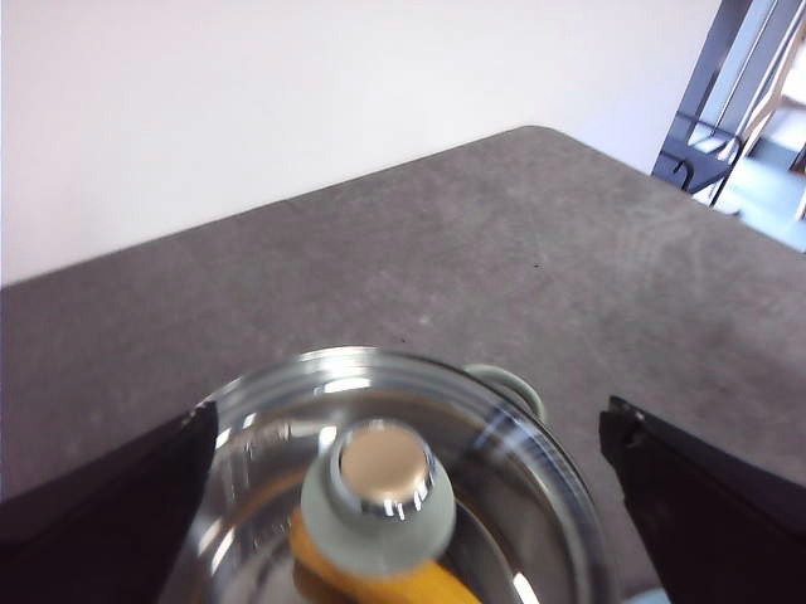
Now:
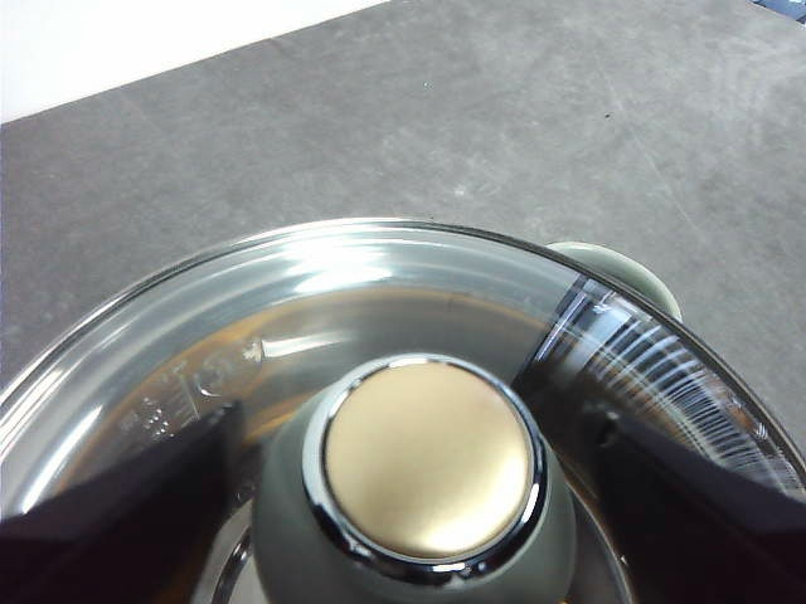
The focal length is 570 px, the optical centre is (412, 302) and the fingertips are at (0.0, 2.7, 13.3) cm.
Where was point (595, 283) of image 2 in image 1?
[493, 393]
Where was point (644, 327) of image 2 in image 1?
[520, 422]
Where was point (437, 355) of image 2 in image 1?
[390, 420]
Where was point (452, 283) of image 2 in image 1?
[409, 390]
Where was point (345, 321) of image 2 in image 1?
[342, 413]
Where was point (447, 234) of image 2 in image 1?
[406, 359]
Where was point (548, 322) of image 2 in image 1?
[466, 416]
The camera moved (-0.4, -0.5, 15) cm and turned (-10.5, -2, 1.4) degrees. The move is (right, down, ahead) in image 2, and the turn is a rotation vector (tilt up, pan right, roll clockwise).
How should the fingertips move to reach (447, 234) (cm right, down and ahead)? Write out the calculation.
Match in image 1: (406, 359)
Lens distortion: small, but the point shifts too little to triangulate reliably
Depth ≈ 21.5 cm
Right of the camera = (x - centre x) * depth / focal length = (447 - 412) * 21.5 / 570 = 1.3 cm
Down from the camera = (y - centre y) * depth / focal length = (234 - 302) * 21.5 / 570 = -2.6 cm
From the fingertips = (right, down, depth) - fingertips = (1.3, -2.6, 21.5) - (0.0, 2.7, 13.3) = (1.3, -5.3, 8.2) cm
Would closing now pinch that exact spot? no
